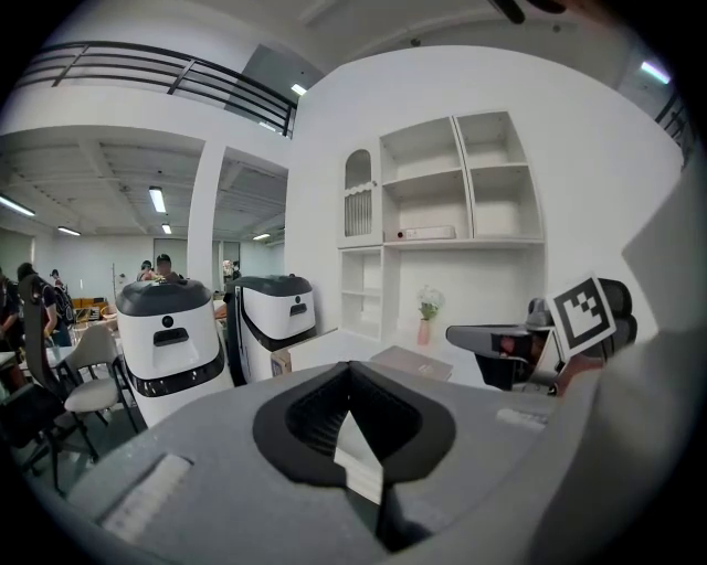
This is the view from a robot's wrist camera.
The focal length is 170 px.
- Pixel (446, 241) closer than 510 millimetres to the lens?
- No.
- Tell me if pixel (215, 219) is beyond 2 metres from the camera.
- Yes.
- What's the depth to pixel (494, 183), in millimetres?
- 600 millimetres.
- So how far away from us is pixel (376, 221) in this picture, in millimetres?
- Pixel (376, 221) sits about 818 millimetres away.
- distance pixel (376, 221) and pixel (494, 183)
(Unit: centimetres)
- approx 63.7 centimetres
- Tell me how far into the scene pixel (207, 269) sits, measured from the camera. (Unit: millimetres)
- Somewhere near 1197 millimetres.
